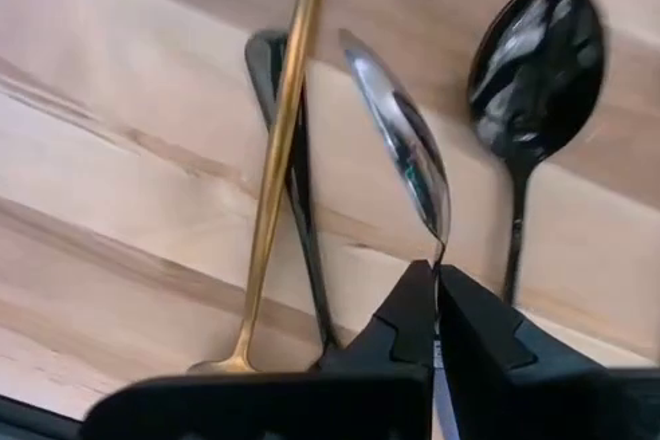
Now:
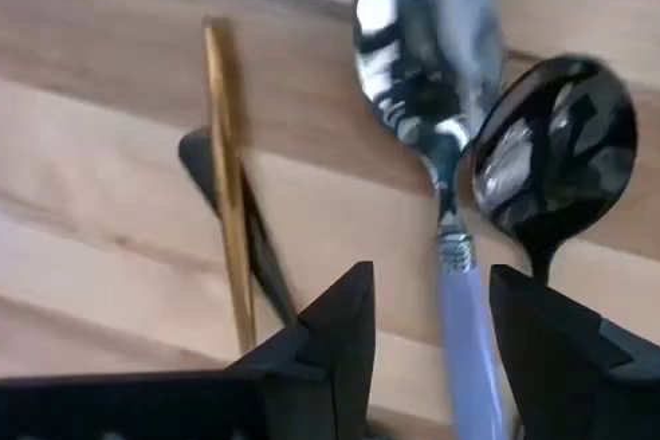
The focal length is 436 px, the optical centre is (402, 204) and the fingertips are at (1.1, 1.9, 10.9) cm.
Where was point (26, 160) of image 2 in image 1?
[52, 36]
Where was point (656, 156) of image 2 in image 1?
[640, 102]
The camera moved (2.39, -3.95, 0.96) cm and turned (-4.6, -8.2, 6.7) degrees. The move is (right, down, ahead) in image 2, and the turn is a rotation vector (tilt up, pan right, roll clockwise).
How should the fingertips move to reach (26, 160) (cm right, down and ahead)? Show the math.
Same point in image 1: (52, 36)
Lens distortion: small
Corrected for the turn = (52, 36) rotated by (4.6, 8.2, -6.7) degrees = (119, 50)
Disparity in y = 50 − 160 = -110 px
Pixels from centre = 50 − 204 = -154 px
Depth = (focal length × move down − pixels from centre × move ahead) ÷ disparity = (436 × (-3.95) − (-154) × 0.96) ÷ (-110) = (-1722.2 − (-147.84)) ÷ (-110) = -1574.36 ÷ (-110) = 14.3 cm
Right of the camera ≈ -12.5 cm
Down from the camera ≈ -1.5 cm
Offset = (right, down, depth) − fingertips = (-12.5, -1.5, 14.3) − (1.1, 1.9, 10.9) = (-13.6, -3.4, 3.4) cm
Between the fingers? no
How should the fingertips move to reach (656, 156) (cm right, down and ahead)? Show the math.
Same point in image 1: (640, 102)
Lens distortion: small
Corrected for the turn = (640, 102) rotated by (4.6, 8.2, -6.7) degrees = (718, 18)
Disparity in y = 18 − 156 = -138 px
Pixels from centre = 18 − 204 = -186 px
Depth = (focal length × move down − pixels from centre × move ahead) ÷ disparity = (436 × (-3.95) − (-186) × 0.96) ÷ (-138) = (-1722.2 − (-178.56)) ÷ (-138) = -1543.64 ÷ (-138) = 11.2 cm
Right of the camera = (x − centre x) × depth ÷ focal length = (656 − 402) × 11.2 ÷ 436 = 6.5 cm
Down from the camera = (y − centre y) × depth ÷ focal length = (156 − 204) × 11.2 ÷ 436 = -1.2 cm
Offset = (right, down, depth) − fingertips = (6.5, -1.2, 11.2) − (1.1, 1.9, 10.9) = (5.4, -3.1, 0.3) cm
Between the fingers? no
